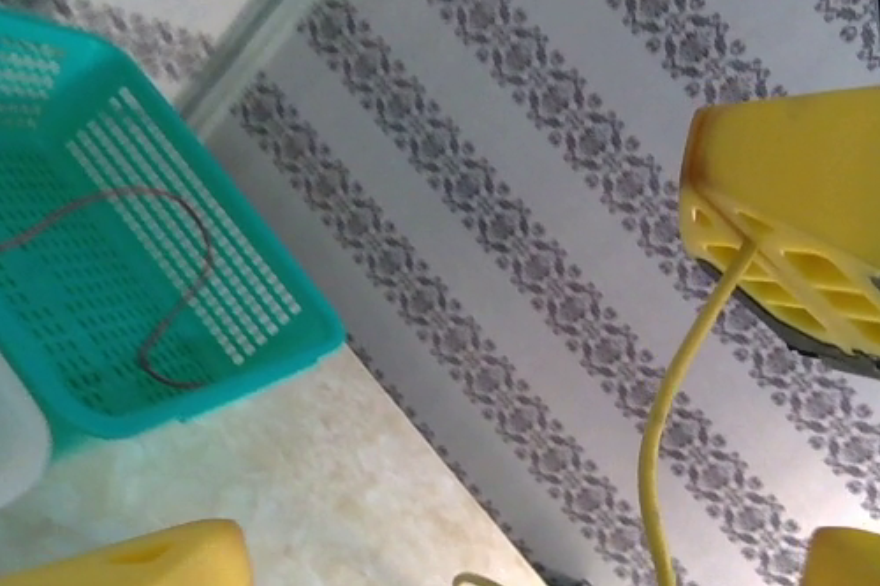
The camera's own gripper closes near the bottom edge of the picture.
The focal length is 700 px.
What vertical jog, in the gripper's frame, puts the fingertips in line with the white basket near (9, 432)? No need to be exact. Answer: 5 in down
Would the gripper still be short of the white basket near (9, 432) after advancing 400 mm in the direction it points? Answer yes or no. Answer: no
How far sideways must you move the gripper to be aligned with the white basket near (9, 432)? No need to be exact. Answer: 9 in left
